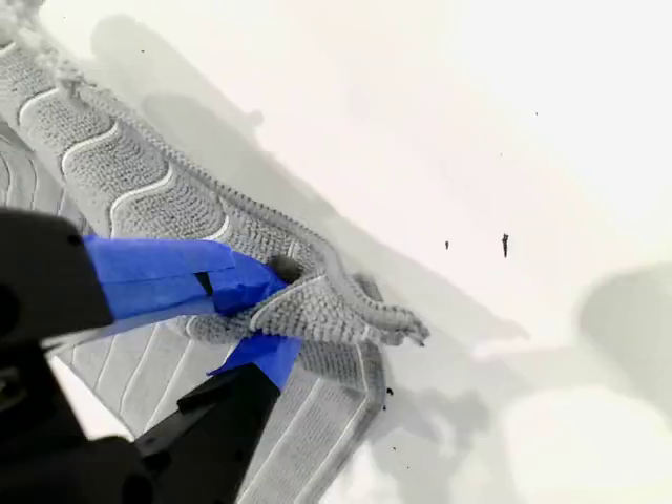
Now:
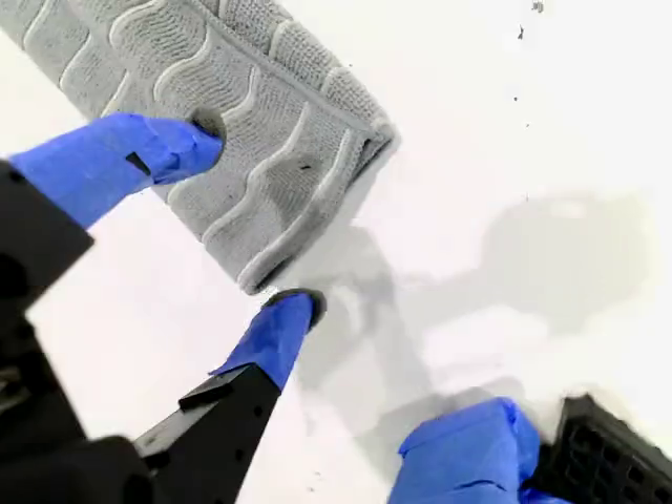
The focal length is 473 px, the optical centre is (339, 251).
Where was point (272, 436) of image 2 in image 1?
out of view
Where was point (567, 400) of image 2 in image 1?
out of view
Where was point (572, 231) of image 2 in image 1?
out of view
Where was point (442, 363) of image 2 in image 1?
out of view
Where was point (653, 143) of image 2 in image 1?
[484, 467]
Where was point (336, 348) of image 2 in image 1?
out of view
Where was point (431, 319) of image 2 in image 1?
out of view
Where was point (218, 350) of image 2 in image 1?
out of view
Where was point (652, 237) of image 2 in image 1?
out of view
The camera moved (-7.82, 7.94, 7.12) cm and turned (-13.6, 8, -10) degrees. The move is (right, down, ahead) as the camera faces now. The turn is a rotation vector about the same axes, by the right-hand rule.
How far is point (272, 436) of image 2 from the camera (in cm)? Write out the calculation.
In image 1: out of view, so can't triangulate
Estimated depth ≈ 22.6 cm
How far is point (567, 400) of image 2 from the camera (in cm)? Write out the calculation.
In image 1: out of view, so can't triangulate
Estimated depth ≈ 16.8 cm
